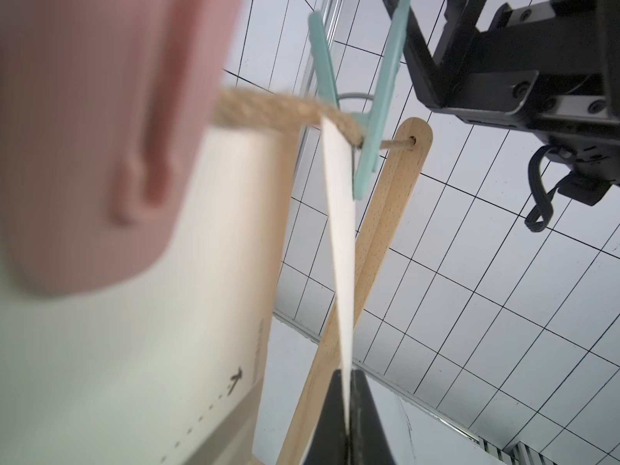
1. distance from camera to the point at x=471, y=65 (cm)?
From where the picture was taken, the point at x=471, y=65 is about 14.6 centimetres away.
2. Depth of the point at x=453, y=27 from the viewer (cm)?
Seen from the camera, the point at x=453, y=27 lies at a depth of 13.9 centimetres.
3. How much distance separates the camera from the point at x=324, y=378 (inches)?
Looking through the camera, the point at x=324, y=378 is about 10.5 inches away.
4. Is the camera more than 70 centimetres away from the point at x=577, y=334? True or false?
False.
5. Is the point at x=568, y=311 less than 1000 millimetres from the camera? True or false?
True.
